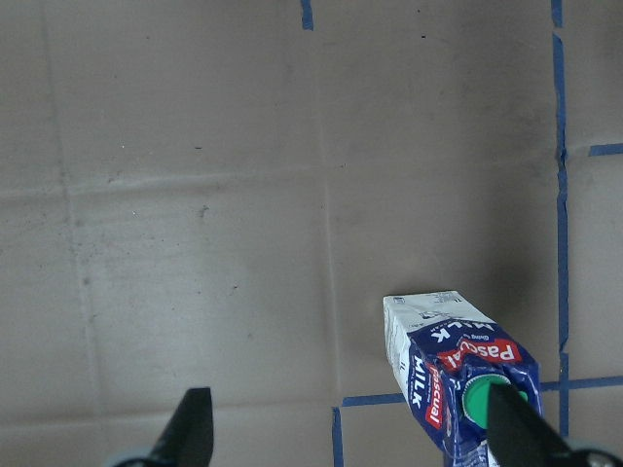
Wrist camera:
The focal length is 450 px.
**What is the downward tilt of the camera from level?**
83°.

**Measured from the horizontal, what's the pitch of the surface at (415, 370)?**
78°.

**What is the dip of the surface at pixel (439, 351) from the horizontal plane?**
85°.

